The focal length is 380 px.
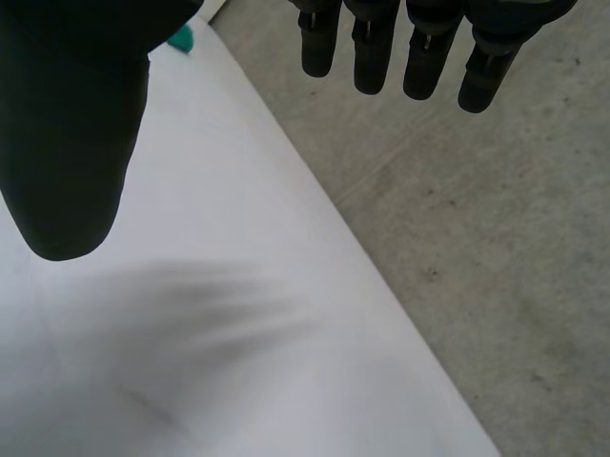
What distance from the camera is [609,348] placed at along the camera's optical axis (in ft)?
1.624

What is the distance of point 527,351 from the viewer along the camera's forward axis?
0.540 m

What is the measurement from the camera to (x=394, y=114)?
67.1 centimetres

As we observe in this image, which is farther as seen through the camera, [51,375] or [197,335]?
[197,335]

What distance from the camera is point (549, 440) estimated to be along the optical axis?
20.42 inches

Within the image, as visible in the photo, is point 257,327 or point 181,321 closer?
point 181,321

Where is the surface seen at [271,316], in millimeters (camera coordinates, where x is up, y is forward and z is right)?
(-77, 317, -26)

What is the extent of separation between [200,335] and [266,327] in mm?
70

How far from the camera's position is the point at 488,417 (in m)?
0.558

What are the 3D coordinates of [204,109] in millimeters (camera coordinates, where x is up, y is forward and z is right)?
(157, 508, -132)

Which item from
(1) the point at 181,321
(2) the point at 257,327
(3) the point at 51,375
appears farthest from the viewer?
(2) the point at 257,327

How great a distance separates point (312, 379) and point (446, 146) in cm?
47.0

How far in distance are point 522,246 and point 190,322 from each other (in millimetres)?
508

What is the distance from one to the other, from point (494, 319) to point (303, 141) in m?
0.469

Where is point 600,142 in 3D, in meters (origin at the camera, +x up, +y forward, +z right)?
(0.116, 0.518, 0.417)

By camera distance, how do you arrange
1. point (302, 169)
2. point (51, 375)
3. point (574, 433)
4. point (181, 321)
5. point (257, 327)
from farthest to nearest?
point (302, 169), point (574, 433), point (257, 327), point (181, 321), point (51, 375)

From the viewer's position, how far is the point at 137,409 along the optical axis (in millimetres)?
183

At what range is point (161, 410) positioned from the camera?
192mm

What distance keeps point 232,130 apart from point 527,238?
0.462 metres

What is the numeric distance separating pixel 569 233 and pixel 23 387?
0.622 m

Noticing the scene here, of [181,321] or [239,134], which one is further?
[239,134]

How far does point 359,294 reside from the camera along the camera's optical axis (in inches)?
20.12

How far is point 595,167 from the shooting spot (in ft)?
1.702
